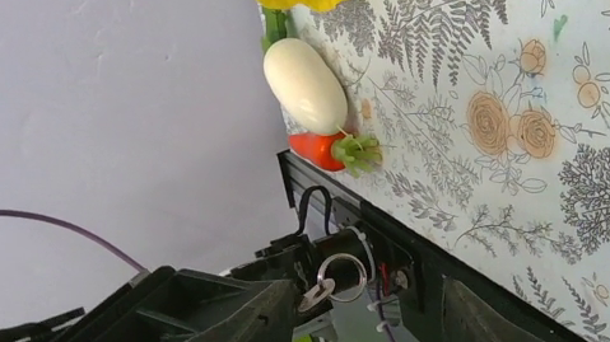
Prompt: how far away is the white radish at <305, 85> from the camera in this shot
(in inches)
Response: It's 18.3 in away.

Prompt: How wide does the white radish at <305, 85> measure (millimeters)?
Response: Something like 56 mm.

